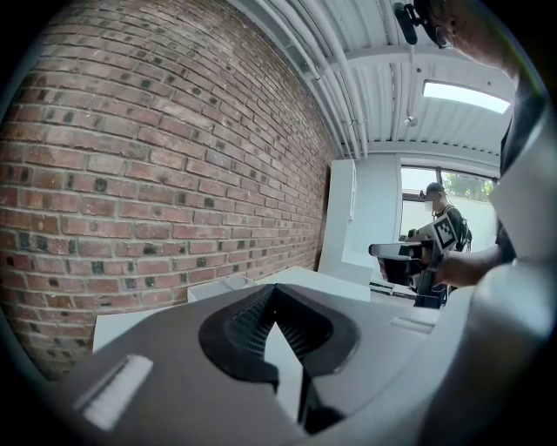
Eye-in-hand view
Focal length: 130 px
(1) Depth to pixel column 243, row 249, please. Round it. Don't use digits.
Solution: Sixty-three centimetres
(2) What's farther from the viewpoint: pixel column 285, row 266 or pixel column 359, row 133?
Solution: Pixel column 359, row 133
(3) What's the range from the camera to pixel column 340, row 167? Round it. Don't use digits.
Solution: One hundred thirty-nine centimetres
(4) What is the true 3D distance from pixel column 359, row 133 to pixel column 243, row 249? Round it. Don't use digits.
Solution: Two hundred twenty-three centimetres
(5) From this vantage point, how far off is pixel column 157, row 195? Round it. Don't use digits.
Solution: Thirty-two centimetres
